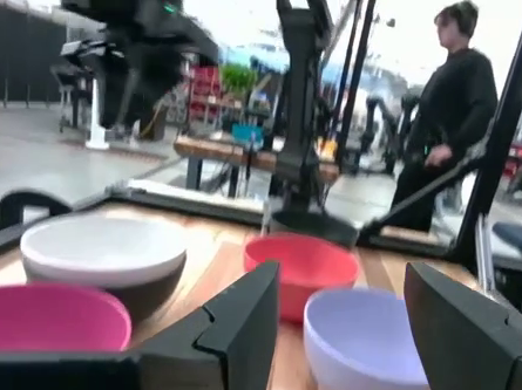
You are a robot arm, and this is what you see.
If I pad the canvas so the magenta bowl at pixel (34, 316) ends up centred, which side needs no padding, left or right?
Right
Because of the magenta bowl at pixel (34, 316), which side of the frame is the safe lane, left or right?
Right
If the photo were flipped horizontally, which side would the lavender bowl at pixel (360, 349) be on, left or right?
Left
